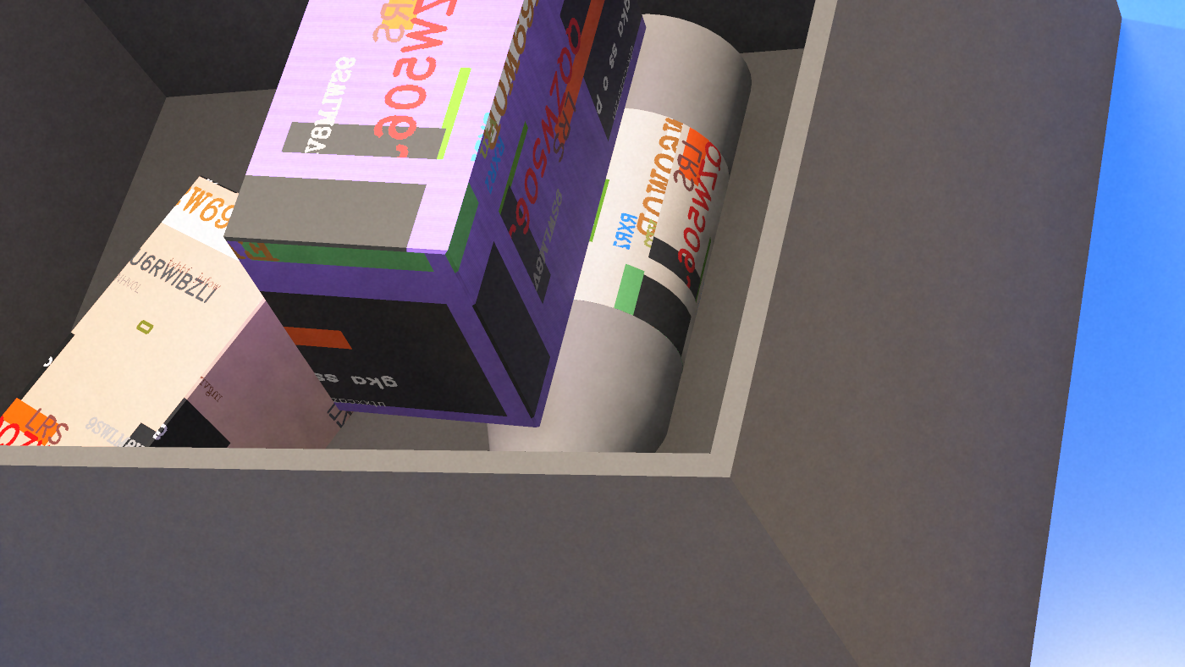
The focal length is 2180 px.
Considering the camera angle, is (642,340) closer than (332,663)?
No

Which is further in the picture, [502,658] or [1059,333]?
[1059,333]

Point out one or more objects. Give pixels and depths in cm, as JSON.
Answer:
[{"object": "box", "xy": [436, 195], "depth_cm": 58.7}]

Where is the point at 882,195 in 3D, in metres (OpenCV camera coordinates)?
(0.068, -0.032, 0.508)

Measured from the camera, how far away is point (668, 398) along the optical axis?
0.683 meters

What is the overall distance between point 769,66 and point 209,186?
0.668 ft

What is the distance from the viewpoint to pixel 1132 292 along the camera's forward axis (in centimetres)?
67.4

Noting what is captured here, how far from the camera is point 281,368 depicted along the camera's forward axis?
0.734 m

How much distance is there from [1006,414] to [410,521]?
19.8 centimetres

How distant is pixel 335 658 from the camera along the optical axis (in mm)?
564

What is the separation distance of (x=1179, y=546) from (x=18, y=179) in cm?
45.1

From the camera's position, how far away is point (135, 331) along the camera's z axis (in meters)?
0.733

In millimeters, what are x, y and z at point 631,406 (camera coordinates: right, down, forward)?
(12, 22, 668)

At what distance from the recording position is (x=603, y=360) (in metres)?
0.667

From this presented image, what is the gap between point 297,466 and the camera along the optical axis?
0.469m

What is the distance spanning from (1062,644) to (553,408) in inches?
6.53

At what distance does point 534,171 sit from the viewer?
635 millimetres

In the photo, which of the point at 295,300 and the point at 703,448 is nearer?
the point at 295,300
